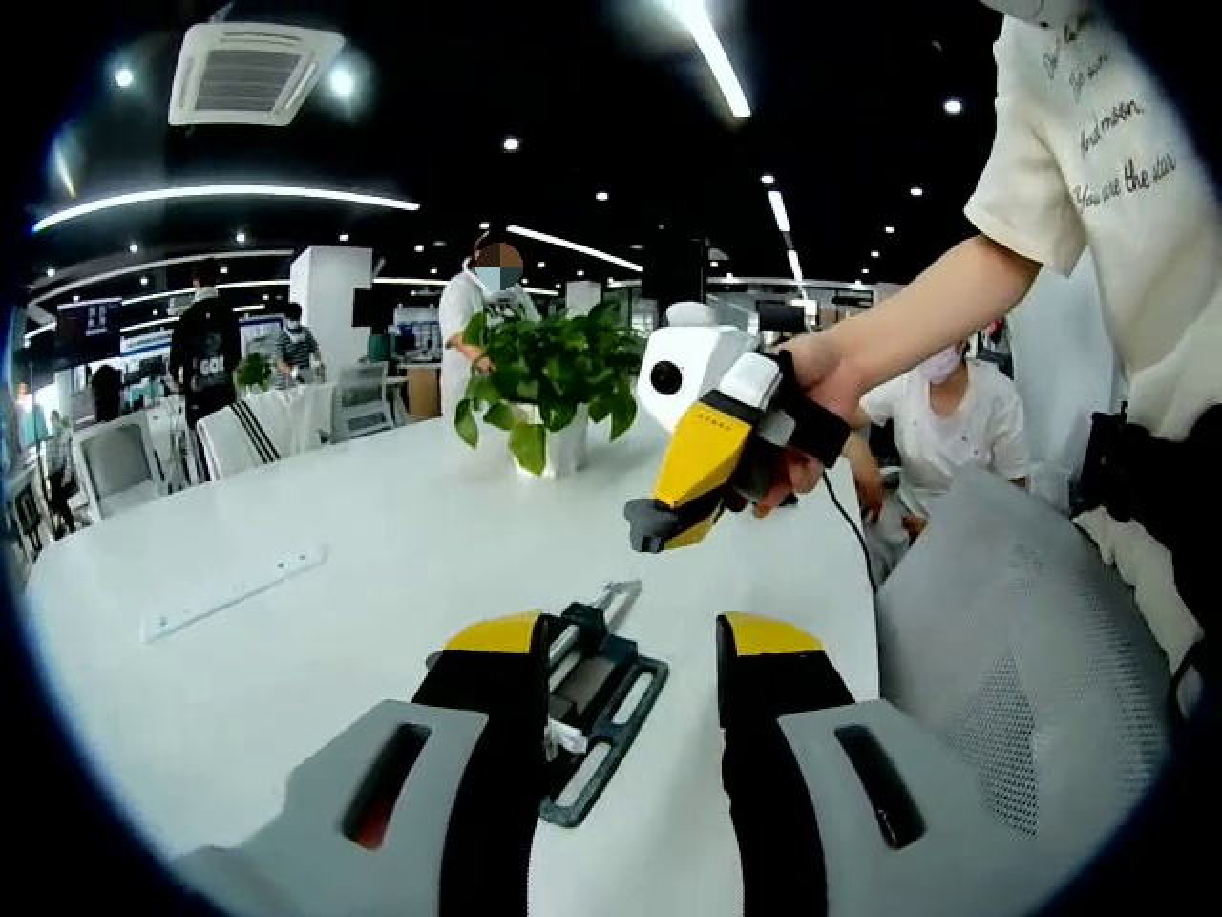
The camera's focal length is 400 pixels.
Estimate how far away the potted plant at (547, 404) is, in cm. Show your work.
Physical size ≈ 27.1 cm
Opposite edges: (547, 319), (547, 474)
Apparent size = 474 - 319 = 155 px
Distance = focal length · physical size / apparent size = 400 · 27.1 / 155 = 69.9 cm
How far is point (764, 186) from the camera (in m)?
3.649
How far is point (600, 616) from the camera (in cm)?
28.7
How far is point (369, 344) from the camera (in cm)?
301.0
